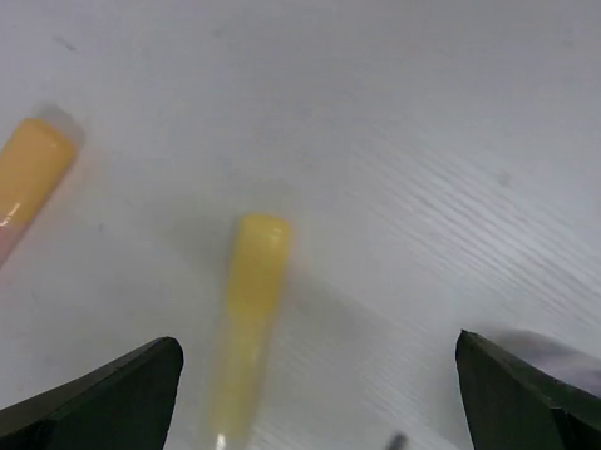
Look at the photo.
The gap between the jaw tips and the yellow highlighter located at (259, 265) is about 7.8 cm.
Taken left-right from the claw, the orange highlighter located at (35, 158) is located 12.2 cm to the left.
The gripper's remaining advance to be level with the orange highlighter located at (35, 158) is 9.5 cm.
